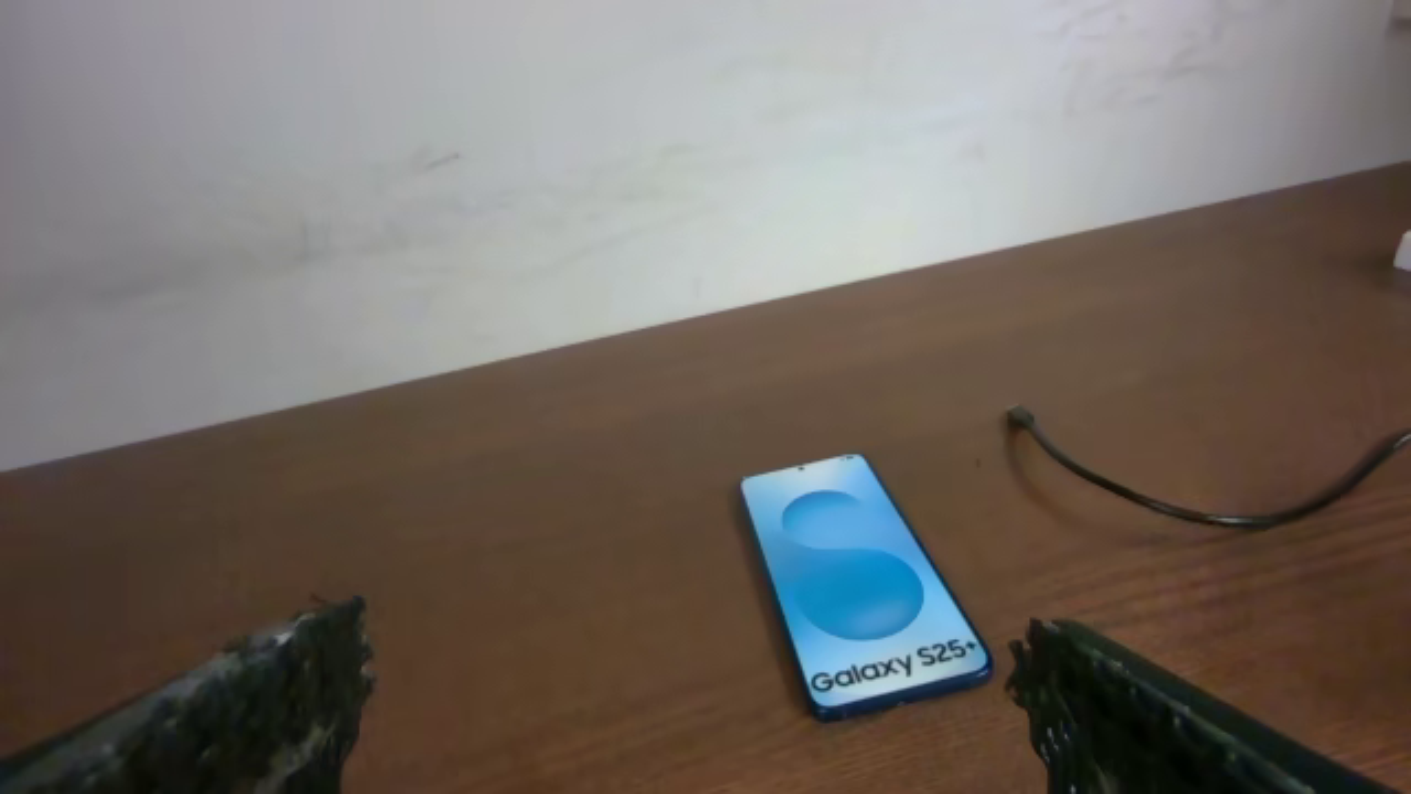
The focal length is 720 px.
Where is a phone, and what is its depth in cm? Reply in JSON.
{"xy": [889, 647], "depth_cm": 29.6}
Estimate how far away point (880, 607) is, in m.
0.315
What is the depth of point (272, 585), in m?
0.401
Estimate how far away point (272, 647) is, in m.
0.080
